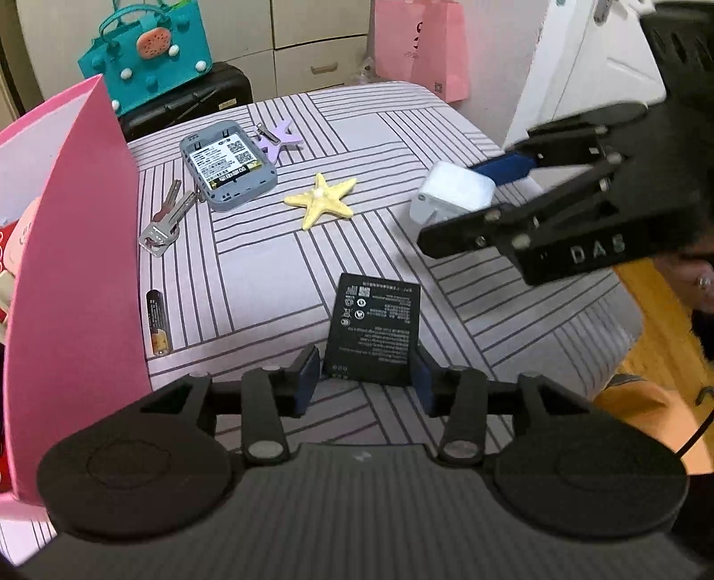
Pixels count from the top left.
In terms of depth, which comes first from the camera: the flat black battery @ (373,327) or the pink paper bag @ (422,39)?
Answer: It's the flat black battery.
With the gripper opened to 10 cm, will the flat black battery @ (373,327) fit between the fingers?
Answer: yes
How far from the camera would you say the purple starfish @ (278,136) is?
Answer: Around 26.9 cm.
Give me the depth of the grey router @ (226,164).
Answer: Roughly 24.7 cm from the viewpoint.
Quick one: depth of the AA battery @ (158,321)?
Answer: That's 17.1 cm.
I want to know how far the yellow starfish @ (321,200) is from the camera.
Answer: That's 22.8 cm.
